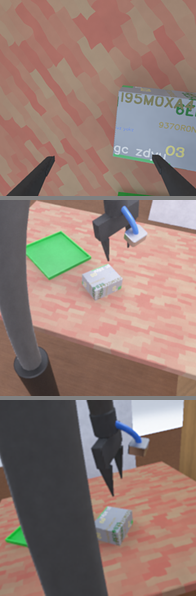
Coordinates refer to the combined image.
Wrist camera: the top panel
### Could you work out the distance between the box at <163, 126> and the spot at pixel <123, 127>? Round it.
5 cm

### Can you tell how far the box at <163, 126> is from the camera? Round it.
19 cm

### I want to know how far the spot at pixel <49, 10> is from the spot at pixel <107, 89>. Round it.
14 cm

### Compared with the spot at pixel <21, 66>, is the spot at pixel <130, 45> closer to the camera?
yes

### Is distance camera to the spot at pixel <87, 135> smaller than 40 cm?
yes

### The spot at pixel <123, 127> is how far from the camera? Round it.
20 cm

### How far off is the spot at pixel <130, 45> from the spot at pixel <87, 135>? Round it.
16 cm

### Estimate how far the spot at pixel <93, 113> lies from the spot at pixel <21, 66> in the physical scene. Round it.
14 cm

